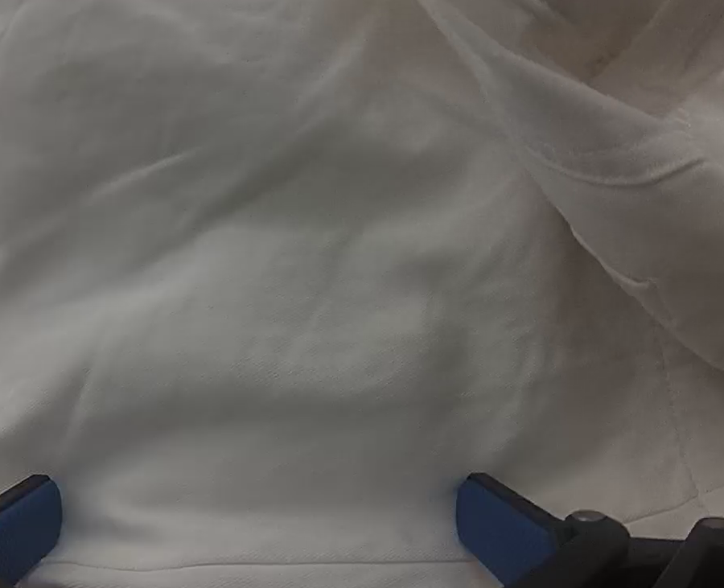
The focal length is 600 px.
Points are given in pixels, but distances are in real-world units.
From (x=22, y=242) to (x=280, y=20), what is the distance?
0.09 meters

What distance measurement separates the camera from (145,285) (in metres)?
0.14

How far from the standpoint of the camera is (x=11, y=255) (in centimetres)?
13.7

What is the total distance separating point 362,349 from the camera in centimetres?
13.1

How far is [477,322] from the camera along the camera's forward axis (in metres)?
0.14

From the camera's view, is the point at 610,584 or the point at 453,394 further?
the point at 453,394

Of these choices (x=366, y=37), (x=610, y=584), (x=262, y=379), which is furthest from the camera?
(x=366, y=37)

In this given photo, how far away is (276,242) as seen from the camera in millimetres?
141

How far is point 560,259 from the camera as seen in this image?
145 millimetres

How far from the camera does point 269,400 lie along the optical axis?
127 mm

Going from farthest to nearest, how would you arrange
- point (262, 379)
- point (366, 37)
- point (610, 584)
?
point (366, 37) > point (262, 379) > point (610, 584)

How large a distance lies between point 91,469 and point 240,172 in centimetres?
7.9

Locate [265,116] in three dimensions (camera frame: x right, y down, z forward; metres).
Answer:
(-0.023, -0.044, 0.143)

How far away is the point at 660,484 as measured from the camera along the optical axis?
136 millimetres

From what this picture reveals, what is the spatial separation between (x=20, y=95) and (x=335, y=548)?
0.14 meters

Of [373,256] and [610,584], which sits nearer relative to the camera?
[610,584]

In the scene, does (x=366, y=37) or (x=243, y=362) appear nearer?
(x=243, y=362)

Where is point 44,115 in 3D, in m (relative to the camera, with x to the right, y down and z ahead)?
(-0.083, -0.050, 0.140)

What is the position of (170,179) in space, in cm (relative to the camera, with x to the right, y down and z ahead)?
(-4.6, -2.9, 14.1)

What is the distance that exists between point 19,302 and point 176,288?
0.142ft

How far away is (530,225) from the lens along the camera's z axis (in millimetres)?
145

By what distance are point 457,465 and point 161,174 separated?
0.10m
